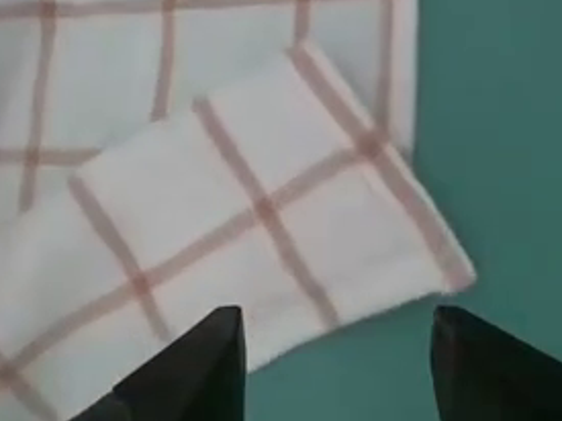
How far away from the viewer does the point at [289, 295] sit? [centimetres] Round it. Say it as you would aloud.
Twenty-two centimetres.
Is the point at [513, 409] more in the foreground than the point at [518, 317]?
Yes.
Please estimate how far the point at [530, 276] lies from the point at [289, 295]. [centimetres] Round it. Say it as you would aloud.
Eight centimetres.
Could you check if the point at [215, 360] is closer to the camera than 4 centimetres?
No.
